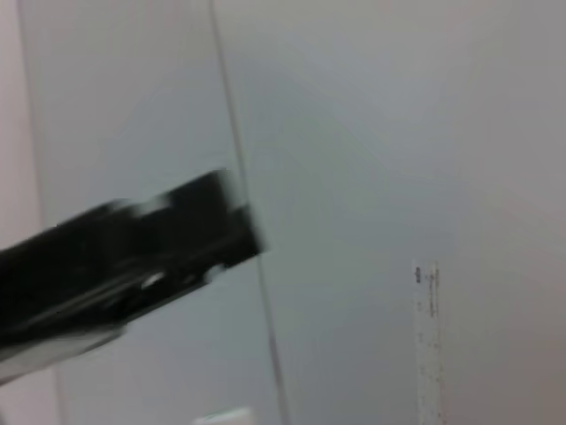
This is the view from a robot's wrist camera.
the spot at column 240, row 364 distance from viewpoint - 0.599m
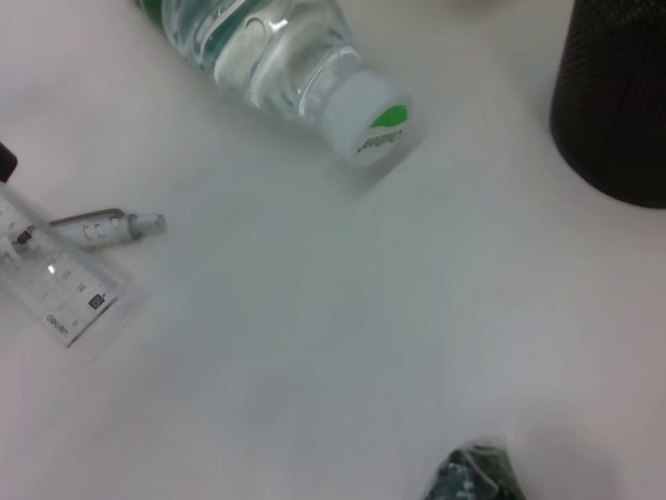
the spot at column 336, row 238 distance from viewpoint - 0.248m
